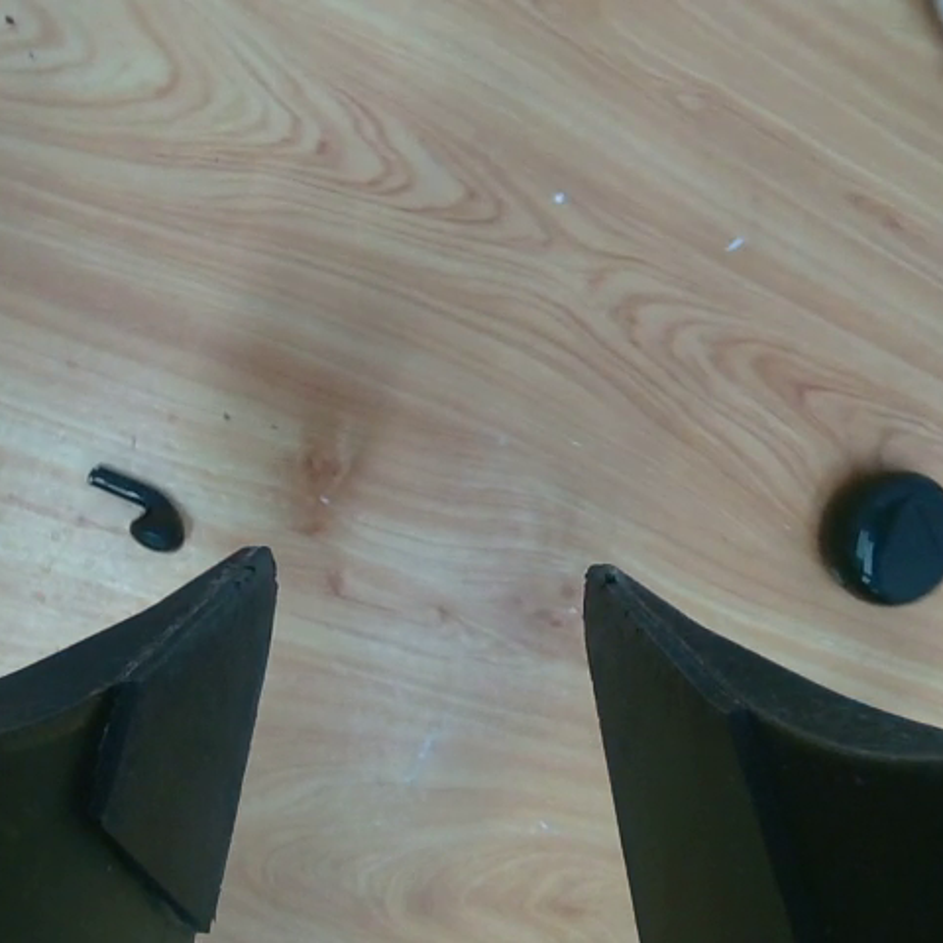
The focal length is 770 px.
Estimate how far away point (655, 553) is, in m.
0.263
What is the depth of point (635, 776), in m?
0.107
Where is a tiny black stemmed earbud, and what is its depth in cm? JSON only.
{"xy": [160, 529], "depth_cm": 22.3}
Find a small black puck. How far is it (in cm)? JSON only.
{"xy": [892, 525], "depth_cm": 26.1}
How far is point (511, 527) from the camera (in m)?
0.251
